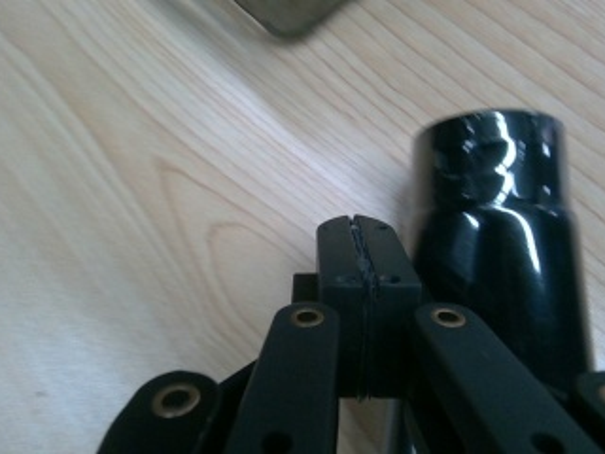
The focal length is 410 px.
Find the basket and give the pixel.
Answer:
[292, 16]

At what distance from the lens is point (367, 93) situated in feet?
0.462

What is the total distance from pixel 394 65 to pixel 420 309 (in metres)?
0.101

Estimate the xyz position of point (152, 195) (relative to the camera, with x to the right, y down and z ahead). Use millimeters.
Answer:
(-50, -10, 137)

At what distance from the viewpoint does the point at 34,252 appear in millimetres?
136

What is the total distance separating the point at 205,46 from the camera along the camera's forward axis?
152mm

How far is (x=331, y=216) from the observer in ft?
0.426

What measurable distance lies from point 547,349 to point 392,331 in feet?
0.091

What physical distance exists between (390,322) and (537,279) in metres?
0.028

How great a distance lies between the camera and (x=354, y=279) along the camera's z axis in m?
0.077

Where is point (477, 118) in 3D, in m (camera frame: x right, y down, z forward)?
(0.042, -0.026, 0.096)

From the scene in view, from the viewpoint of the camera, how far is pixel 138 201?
137 mm

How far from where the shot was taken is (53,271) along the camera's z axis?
133mm

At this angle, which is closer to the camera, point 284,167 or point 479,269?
point 479,269

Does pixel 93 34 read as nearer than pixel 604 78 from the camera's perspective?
No

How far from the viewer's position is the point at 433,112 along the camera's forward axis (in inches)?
5.38

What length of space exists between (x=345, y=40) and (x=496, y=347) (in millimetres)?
122

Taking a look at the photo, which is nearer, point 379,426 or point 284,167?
point 379,426

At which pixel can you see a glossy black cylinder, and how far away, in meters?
(494, 256), 0.076 meters
